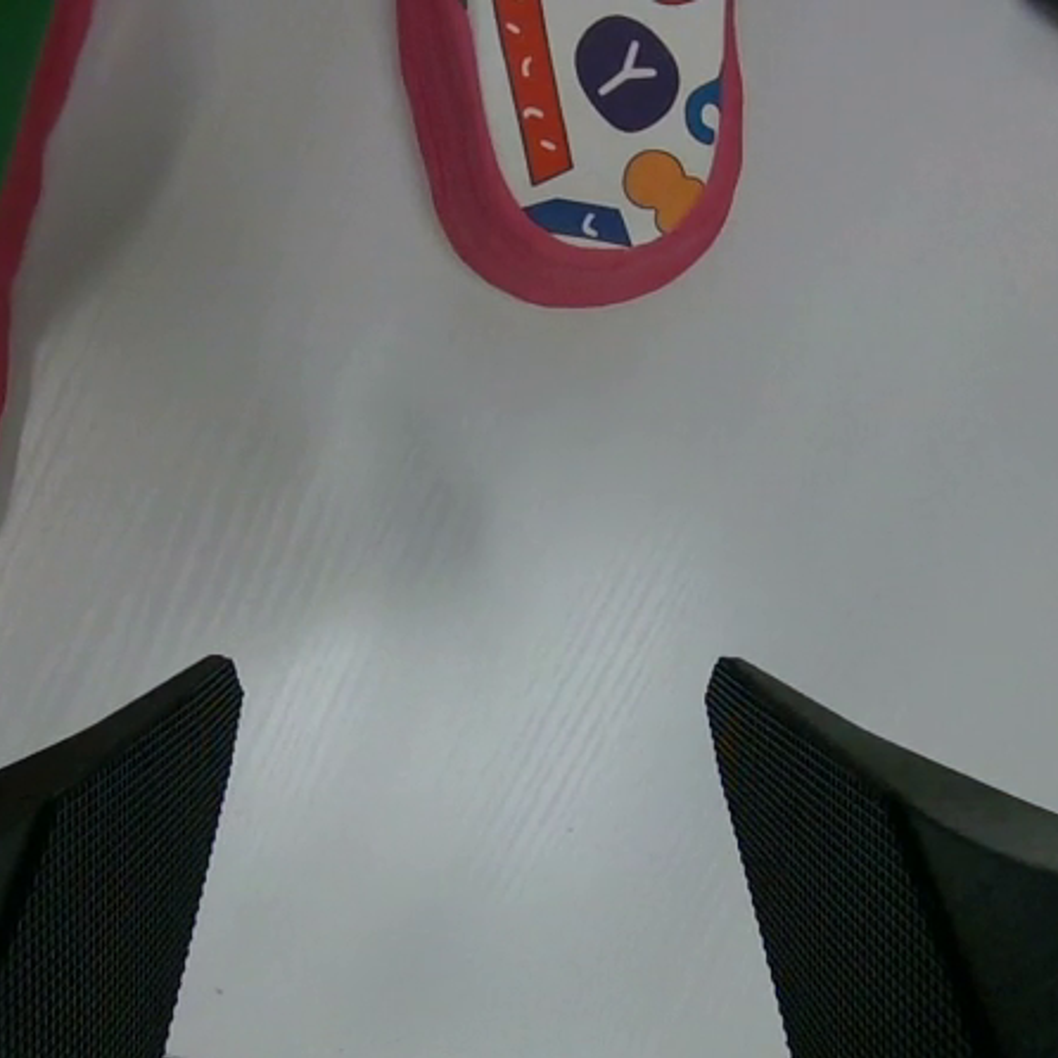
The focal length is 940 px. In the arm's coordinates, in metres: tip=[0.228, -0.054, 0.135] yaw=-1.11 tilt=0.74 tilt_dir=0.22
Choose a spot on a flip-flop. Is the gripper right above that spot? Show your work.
Flip-flop: at (577, 119)
Going straight down, the gripper lands at: (384, 568)
Gap right in the picture ≈ 0.042 m
Gap up in the picture ≈ 0.112 m
Picture right, in the arm's axes = (cos(yaw), sin(yaw)) = (cos(-1.11), sin(-1.11)) = (0.445, -0.896)
Picture up, in the arm's axes = (-sin(yaw), cos(yaw)) = (0.896, 0.445)
Move = gap right × picture right + gap up × picture up = 0.042 × (0.445, -0.896) + 0.112 × (0.896, 0.445) = (0.119, 0.012) m
Goal = tip + move = (0.228, -0.054) + (0.119, 0.012) = (0.347, -0.042) m
Length of the move = √(0.119² + 0.012²) = 0.120 m
Lined up (within 0.02 m)? 0.120 ≥ 0.02, so no
